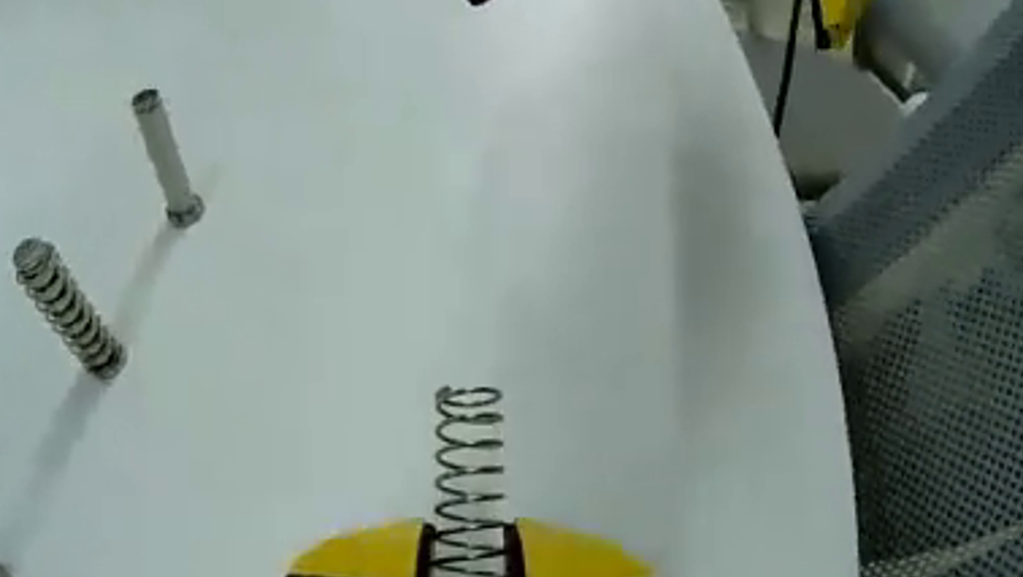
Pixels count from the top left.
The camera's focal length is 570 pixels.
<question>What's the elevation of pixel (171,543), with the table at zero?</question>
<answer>0.000 m</answer>
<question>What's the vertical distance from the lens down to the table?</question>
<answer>0.160 m</answer>
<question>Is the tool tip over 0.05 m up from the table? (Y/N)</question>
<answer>N</answer>
